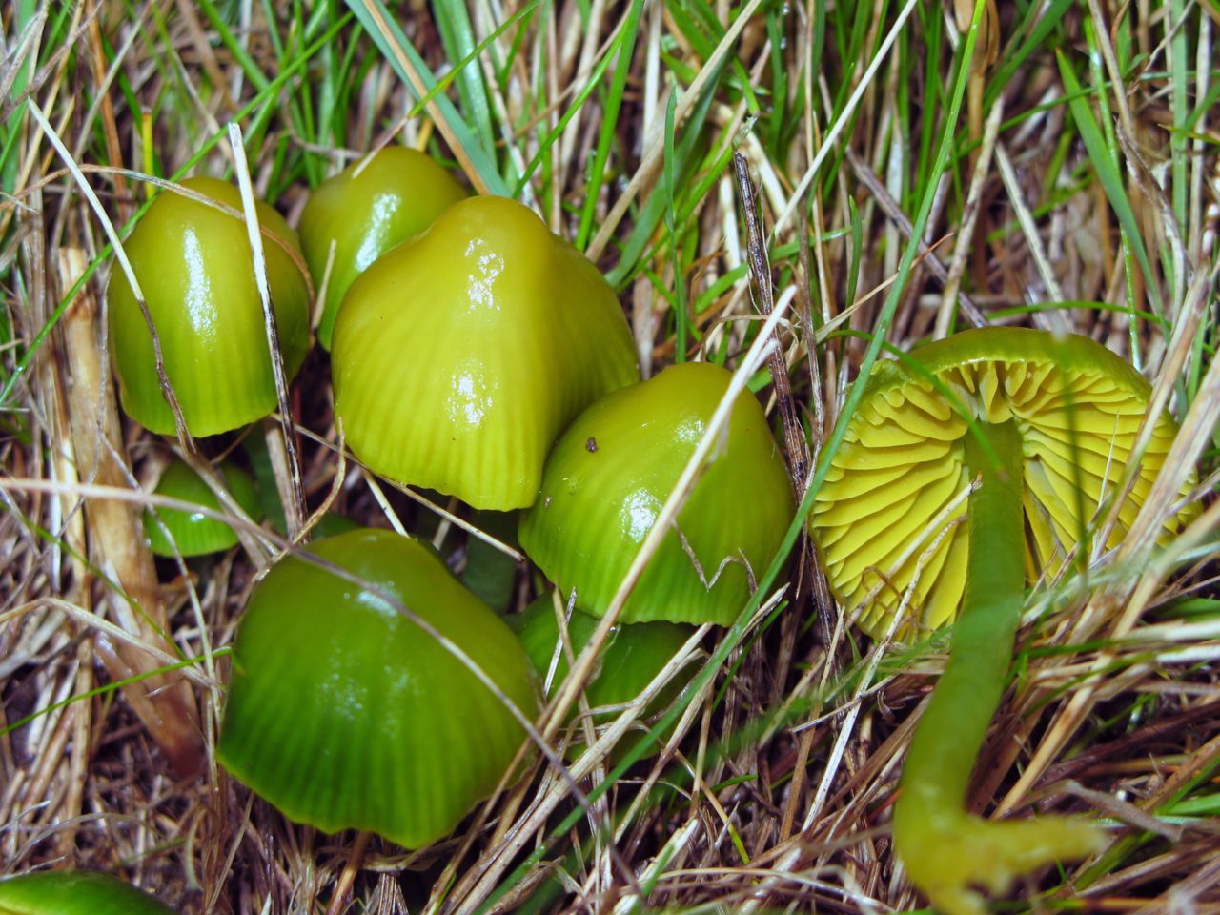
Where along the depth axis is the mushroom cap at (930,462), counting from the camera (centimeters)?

approximately 11 cm

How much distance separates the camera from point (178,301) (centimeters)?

approximately 10 cm

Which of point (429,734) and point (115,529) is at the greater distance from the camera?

point (115,529)

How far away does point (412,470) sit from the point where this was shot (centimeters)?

approximately 10 cm

